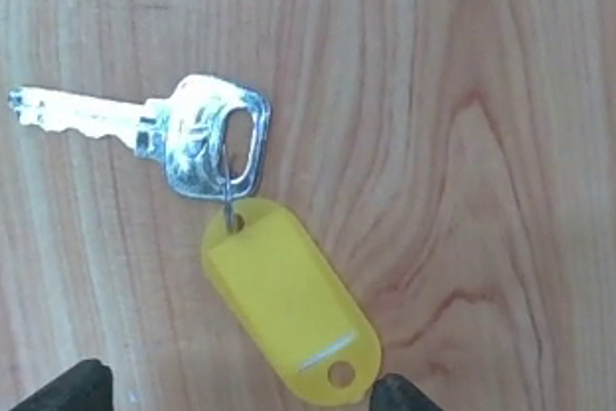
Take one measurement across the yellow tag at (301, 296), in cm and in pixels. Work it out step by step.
Actual span ≈ 2.2 cm
Edge pixels: (249, 334), (334, 273)
Apparent span = √((334 − 249)² + (334 − 273)²) = 105 px
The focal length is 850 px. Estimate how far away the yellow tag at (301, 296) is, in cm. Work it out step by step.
Distance = focal length × actual span / apparent span = 850 × 2.2 / 105 = 17.8 cm
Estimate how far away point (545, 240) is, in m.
0.176
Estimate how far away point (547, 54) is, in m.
0.170
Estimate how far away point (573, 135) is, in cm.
17.2
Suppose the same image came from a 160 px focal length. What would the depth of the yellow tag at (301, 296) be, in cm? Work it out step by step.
Distance = focal length × actual span / apparent span = 160 × 2.2 / 105 = 3.4 cm
